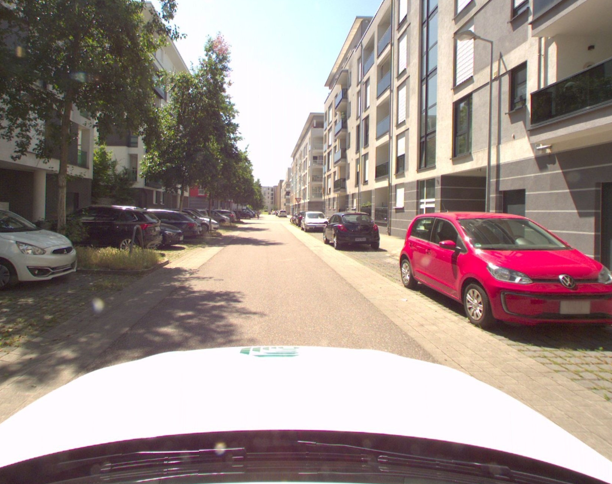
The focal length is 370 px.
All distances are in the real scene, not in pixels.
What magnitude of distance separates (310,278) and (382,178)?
19.0 metres

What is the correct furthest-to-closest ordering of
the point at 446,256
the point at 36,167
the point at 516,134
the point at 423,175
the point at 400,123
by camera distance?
the point at 400,123 → the point at 423,175 → the point at 36,167 → the point at 516,134 → the point at 446,256

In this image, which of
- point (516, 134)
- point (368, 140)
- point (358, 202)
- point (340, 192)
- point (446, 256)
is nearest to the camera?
point (446, 256)

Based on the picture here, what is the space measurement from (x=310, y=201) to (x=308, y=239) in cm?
4731

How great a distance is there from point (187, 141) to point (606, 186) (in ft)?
57.0

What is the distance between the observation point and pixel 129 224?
10834 millimetres

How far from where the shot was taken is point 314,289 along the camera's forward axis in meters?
7.10

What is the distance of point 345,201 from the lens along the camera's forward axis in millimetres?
35045

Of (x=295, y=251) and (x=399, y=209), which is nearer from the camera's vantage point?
(x=295, y=251)

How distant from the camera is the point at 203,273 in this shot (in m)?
8.51

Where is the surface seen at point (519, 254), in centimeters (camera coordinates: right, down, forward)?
(271, 13, 511)

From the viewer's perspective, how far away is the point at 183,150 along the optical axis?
63.1 feet

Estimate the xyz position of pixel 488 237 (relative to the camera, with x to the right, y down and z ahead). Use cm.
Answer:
(314, -11, 684)

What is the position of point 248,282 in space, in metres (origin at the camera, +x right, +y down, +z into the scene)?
(-1.25, 0.82, 7.69)

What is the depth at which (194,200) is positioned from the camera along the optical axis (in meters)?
62.0

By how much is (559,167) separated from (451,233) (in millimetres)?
5901

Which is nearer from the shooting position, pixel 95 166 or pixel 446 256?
pixel 446 256

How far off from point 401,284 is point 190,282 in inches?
171

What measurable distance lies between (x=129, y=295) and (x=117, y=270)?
1998mm

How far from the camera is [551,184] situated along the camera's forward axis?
1039cm

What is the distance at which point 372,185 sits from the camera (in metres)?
26.5

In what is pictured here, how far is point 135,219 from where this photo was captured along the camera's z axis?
1093 centimetres

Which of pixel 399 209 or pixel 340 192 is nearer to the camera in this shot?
pixel 399 209
